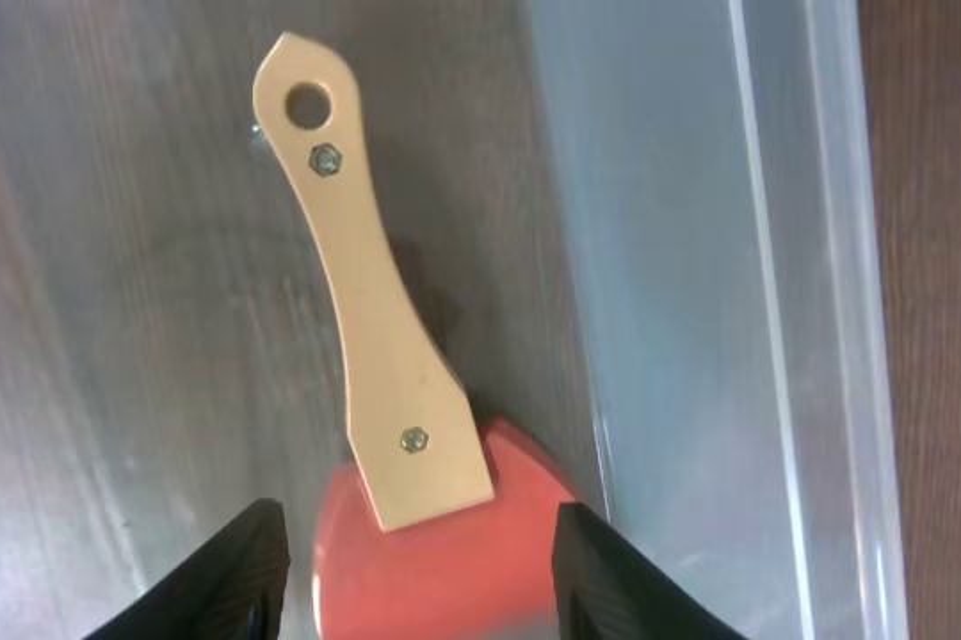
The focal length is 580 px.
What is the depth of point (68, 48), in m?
0.165
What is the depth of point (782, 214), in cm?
18.8
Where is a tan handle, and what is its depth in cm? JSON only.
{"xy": [424, 472], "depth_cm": 15.7}
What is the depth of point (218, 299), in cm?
17.9
